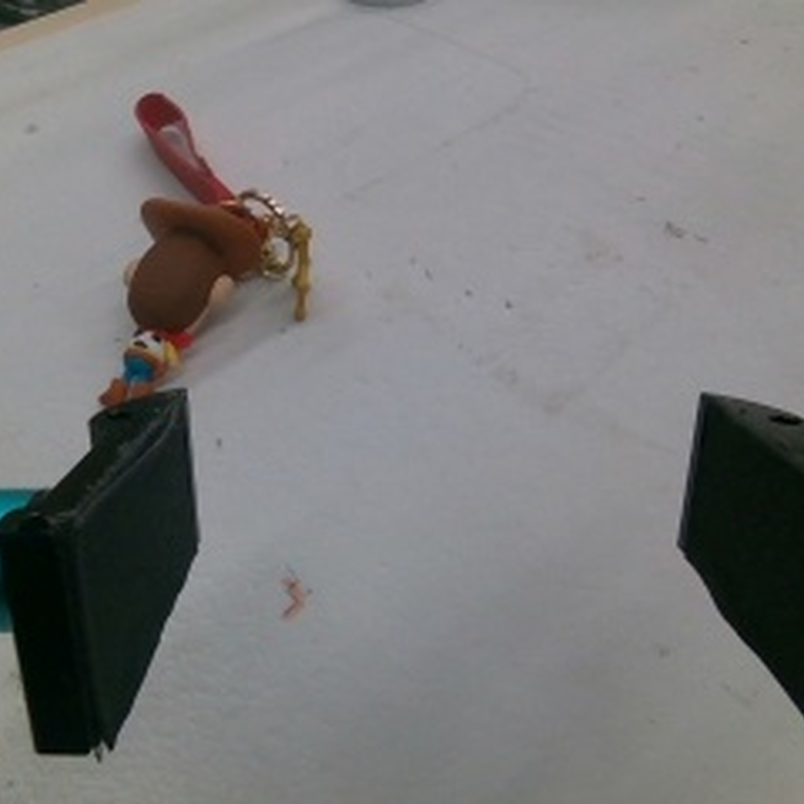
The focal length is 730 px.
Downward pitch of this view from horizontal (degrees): 50
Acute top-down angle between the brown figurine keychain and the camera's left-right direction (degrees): 81
